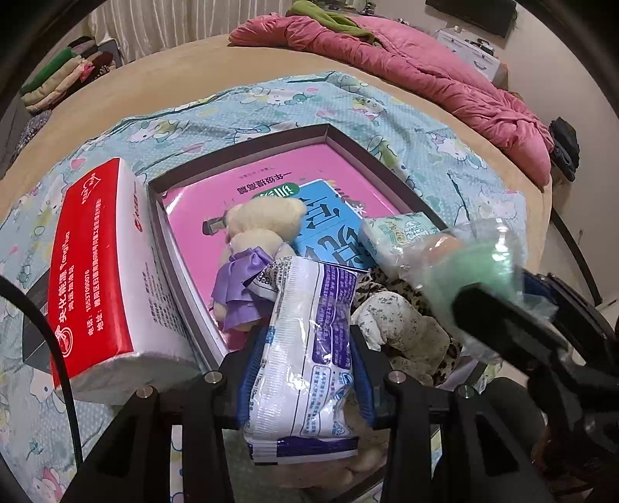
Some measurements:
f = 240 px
Input: Along the viewing direction, how far away is the surface at (271, 461)?
Output: 2.8in from the camera.
Input: How far is the surface at (395, 457) away from the surface at (240, 264)?
Output: About 5.0in, straight-line.
Input: please estimate depth for the surface at (240, 264)
Output: Maybe 5.5in.
Input: From the camera's point of view, which is nearer: the surface at (427, 214) or the surface at (446, 409)?
Output: It's the surface at (446, 409).
Input: is the surface at (241, 252) nearer to camera compared to the surface at (395, 457)
Yes or no?
Output: No
